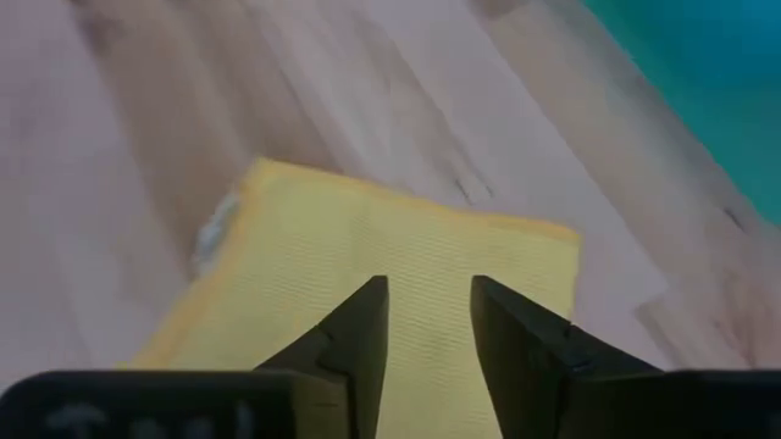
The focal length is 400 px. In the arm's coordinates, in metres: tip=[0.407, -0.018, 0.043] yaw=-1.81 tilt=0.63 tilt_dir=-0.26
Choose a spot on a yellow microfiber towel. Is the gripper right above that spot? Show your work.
Yellow microfiber towel: pixel (326, 231)
Going straight down, the gripper lands at: (416, 303)
Gap right in the image ≈ -0.037 m
Gap up in the image ≈ 0.030 m
Image right, in the arm's axes = (cos(yaw), sin(yaw)) = (cos(-1.81), sin(-1.81)) = (-0.237, -0.972)
Image up, in the arm's axes = (-sin(yaw), cos(yaw)) = (0.972, -0.237)
Move = gap right × image right + gap up × image up = -0.037 × (-0.237, -0.972) + 0.030 × (0.972, -0.237) = (0.038, 0.029) m
Target = tip + move = (0.407, -0.018) + (0.038, 0.029) = (0.445, 0.011) m
Length of the move = √(0.038² + 0.029²) = 0.048 m
Lined up (within 0.02 m)? 0.048 ≥ 0.02, so no
